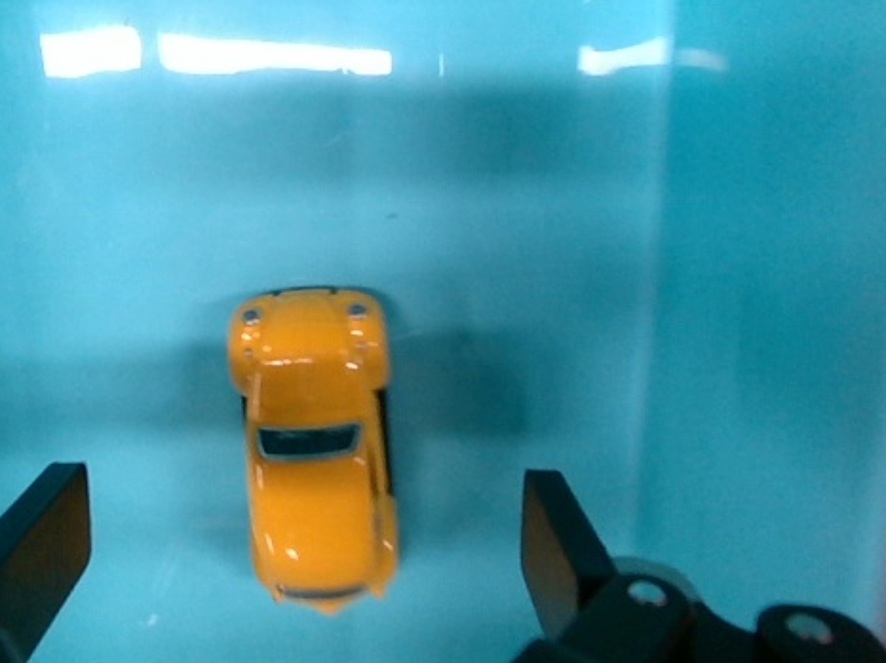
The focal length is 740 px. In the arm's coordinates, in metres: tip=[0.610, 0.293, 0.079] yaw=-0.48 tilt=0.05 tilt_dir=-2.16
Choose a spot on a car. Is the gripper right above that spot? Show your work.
Car: at (316, 464)
Going straight down, the gripper lands at: (319, 425)
Error right in the image ~ -0.002 m
Error up in the image ~ -0.010 m
Image right, in the arm's axes = (cos(yaw), sin(yaw)) = (cos(-0.48), sin(-0.48)) = (0.887, -0.462)
Image up, in the arm's axes = (-sin(yaw), cos(yaw)) = (0.462, 0.887)
Move = error right * image right + error up * image up = -0.002 * (0.887, -0.462) + (-0.010) * (0.462, 0.887) = (-0.006, -0.008) m
Target = tip + move = (0.610, 0.293) + (-0.006, -0.008) = (0.604, 0.285) m
Distance to move = sqrt((-0.006)**2 + (-0.008)**2) = 0.010 m
Lined up (within 0.02 m)? 0.010 < 0.02, so yes
